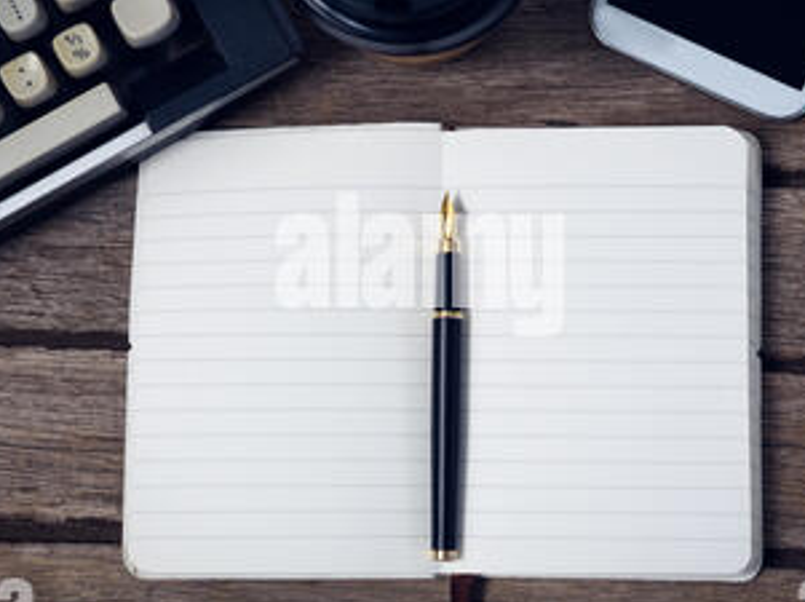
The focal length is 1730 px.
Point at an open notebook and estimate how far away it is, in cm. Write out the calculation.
Pixel: (354, 351)
Opposite edges: (129, 367), (755, 341)
Apparent size = √((755 − 129)² + (367 − 341)²) = 627 px
Physical size ≈ 20.7 cm
Distance from the camera = focal length × physical size ÷ apparent size = 1730 × 20.7 ÷ 627 = 57.1 cm
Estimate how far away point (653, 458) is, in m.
0.563
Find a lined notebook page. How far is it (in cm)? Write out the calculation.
Pixel: (274, 367)
Opposite edges: (268, 576), (279, 132)
Apparent size = √((279 − 268)² + (576 − 132)²) = 444 px
Physical size ≈ 14.7 cm
Distance from the camera = focal length × physical size ÷ apparent size = 1730 × 14.7 ÷ 444 = 57.3 cm
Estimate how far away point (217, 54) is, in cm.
56.9
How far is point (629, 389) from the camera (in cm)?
56.6
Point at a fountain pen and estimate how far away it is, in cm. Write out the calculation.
Pixel: (447, 391)
Opposite edges: (445, 560), (447, 193)
Apparent size = √((447 − 445)² + (560 − 193)²) = 367 px
Physical size ≈ 11.9 cm
Distance from the camera = focal length × physical size ÷ apparent size = 1730 × 11.9 ÷ 367 = 56.1 cm
